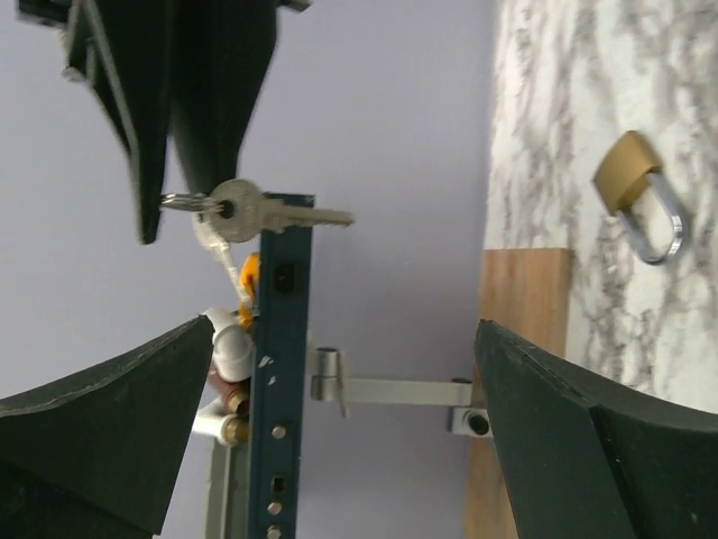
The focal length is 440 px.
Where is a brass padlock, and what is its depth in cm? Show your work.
Pixel: (629, 168)
Edges: (613, 215), (668, 185)
Size in the image = √((668 - 613)² + (215 - 185)²) = 63 px
Real size ≈ 5.0 cm
Depth = focal length · real size / size in the image = 440 · 5.0 / 63 = 34.9 cm
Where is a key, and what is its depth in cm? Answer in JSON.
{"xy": [242, 212], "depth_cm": 13.6}
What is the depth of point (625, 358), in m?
0.366
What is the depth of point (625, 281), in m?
0.371
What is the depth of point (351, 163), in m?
0.680
